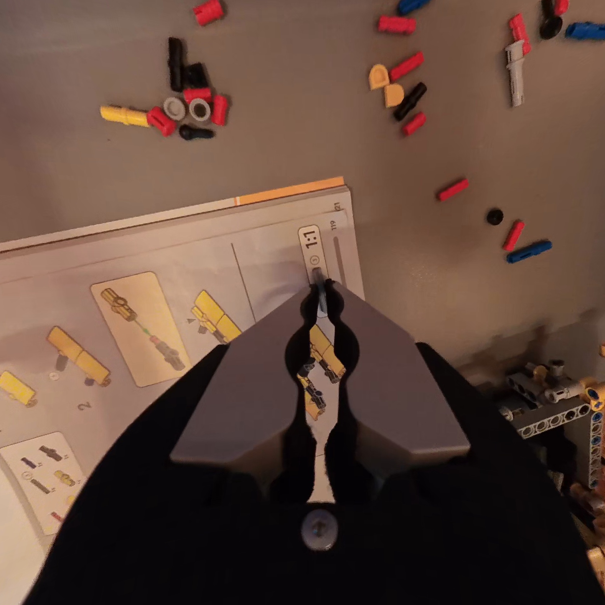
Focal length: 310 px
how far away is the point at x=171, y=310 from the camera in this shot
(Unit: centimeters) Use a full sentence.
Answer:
The estimated depth of the point at x=171, y=310 from the camera is 15 cm.
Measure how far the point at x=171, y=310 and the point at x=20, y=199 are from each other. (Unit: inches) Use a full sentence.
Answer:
distance from the point at x=171, y=310 to the point at x=20, y=199 is roughly 3 in
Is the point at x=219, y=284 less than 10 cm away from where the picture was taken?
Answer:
no
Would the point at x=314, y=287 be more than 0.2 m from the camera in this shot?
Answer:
no
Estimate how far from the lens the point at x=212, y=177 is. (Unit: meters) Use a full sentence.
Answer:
The point at x=212, y=177 sits 0.14 m from the camera.
